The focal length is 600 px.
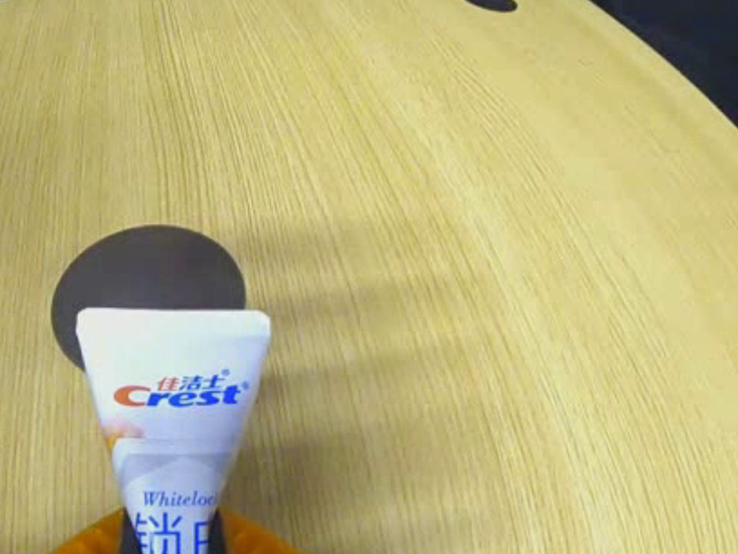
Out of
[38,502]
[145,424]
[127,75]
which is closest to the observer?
[145,424]

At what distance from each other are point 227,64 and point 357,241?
201 millimetres

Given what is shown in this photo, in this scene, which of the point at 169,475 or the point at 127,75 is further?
the point at 127,75

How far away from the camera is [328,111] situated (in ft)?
1.203

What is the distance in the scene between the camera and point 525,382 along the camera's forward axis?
26.1 cm

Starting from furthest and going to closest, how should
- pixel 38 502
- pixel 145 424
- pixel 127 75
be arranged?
pixel 127 75 → pixel 38 502 → pixel 145 424

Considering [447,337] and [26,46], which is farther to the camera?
[26,46]

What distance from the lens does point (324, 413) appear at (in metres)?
0.236

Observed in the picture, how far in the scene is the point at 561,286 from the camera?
0.984 ft

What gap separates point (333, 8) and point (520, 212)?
277mm

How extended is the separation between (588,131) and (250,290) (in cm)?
28.0

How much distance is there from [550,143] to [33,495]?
369 mm

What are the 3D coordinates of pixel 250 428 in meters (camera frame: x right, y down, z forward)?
(-0.045, 0.067, 0.226)

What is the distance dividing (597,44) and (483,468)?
0.452 m

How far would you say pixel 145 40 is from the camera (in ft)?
1.362

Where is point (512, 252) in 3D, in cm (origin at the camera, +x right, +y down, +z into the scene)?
(7.7, -1.5, 30.9)

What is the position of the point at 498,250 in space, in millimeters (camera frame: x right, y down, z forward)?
(69, -16, 309)

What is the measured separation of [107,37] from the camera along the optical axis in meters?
0.418

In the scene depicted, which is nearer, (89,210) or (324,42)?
(89,210)

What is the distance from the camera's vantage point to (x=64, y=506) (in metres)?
0.189

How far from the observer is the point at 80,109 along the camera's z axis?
349mm

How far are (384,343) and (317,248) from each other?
0.064m

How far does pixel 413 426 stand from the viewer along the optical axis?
239 mm
